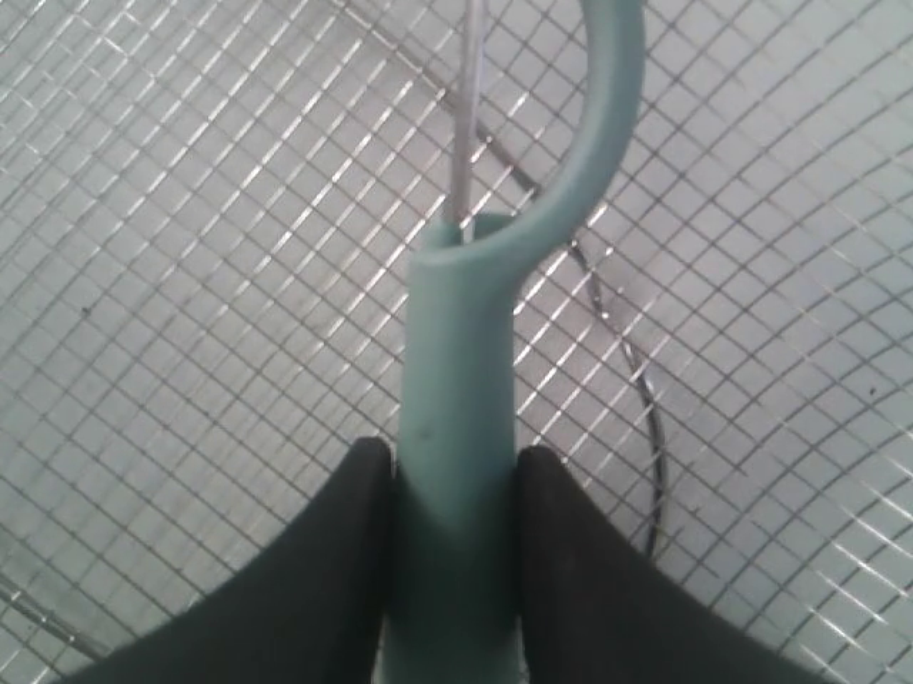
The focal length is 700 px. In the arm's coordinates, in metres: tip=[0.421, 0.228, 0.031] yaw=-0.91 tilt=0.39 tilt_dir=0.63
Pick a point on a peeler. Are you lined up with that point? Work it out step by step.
Peeler: pixel (457, 358)
Where the gripper would land: (451, 496)
Gap right in the picture ≈ 0.000 m
Gap up in the picture ≈ 0.024 m
Picture right, in the arm's axes = (cos(yaw), sin(yaw)) = (cos(-0.91), sin(-0.91)) = (0.614, -0.790)
Picture up, in the arm's axes = (-sin(yaw), cos(yaw)) = (0.790, 0.614)
Move = gap right × picture right + gap up × picture up = 0.000 × (0.614, -0.790) + 0.024 × (0.790, 0.614) = (0.019, 0.015) m
Target = tip + move = (0.421, 0.228) + (0.019, 0.015) = (0.440, 0.243) m
Length of the move = √(0.019² + 0.015²) = 0.024 m
Lined up (within 0.02 m)? 0.024 ≥ 0.02, so no
